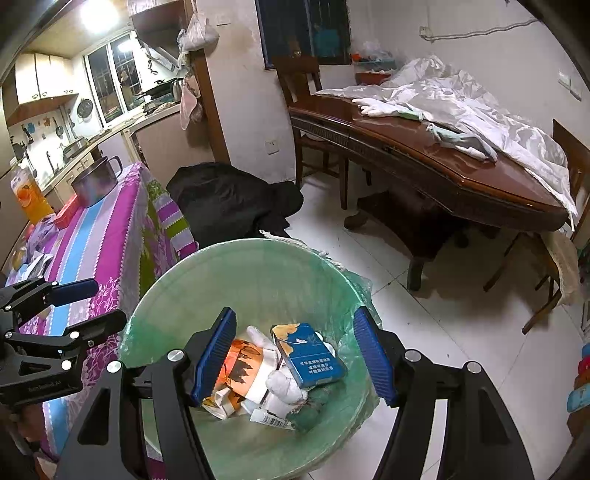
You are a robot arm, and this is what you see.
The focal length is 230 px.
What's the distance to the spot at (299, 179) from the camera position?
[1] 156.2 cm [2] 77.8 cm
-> 1
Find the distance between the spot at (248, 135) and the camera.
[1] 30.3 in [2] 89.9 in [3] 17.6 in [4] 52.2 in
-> 4
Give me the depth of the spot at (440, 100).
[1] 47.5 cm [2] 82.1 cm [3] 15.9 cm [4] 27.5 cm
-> 1
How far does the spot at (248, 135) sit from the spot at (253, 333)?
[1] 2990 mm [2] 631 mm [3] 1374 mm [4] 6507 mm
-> 3
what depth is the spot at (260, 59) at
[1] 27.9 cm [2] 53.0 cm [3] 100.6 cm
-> 3
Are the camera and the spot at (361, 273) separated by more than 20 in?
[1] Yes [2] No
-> 1
